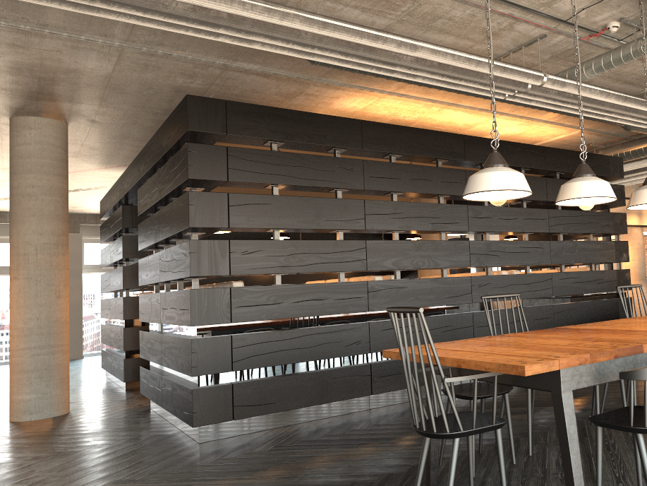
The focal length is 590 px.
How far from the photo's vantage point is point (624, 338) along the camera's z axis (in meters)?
2.77

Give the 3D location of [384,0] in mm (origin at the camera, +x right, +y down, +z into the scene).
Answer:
(408, -1672, 4115)

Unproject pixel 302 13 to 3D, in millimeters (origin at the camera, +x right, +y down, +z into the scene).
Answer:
(-113, -1362, 3680)

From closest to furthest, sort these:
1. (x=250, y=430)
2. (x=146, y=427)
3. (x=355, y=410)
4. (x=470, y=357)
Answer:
(x=470, y=357) → (x=250, y=430) → (x=355, y=410) → (x=146, y=427)

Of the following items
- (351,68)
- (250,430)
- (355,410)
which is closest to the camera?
(351,68)

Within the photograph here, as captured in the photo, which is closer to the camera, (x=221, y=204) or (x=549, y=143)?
(x=221, y=204)

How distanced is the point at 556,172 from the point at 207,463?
194 inches

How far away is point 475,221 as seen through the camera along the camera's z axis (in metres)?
6.21

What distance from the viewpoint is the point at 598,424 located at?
7.93ft

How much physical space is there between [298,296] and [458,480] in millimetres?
2477

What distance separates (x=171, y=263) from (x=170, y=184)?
0.69 metres

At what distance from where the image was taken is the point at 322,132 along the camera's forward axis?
18.4 ft

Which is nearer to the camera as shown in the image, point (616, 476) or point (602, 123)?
point (616, 476)

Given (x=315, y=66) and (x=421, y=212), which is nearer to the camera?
(x=315, y=66)

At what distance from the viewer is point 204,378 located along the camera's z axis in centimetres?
510

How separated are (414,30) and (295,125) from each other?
146 centimetres

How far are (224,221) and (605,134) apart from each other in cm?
525

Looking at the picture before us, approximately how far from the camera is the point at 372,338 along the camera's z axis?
18.4 feet

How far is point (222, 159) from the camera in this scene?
5258 mm

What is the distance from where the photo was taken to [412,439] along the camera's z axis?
434 cm

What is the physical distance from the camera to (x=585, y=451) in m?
3.45

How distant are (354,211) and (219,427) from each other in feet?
6.99

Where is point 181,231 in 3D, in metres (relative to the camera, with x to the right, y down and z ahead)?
(-1.10, -0.10, 5.40)
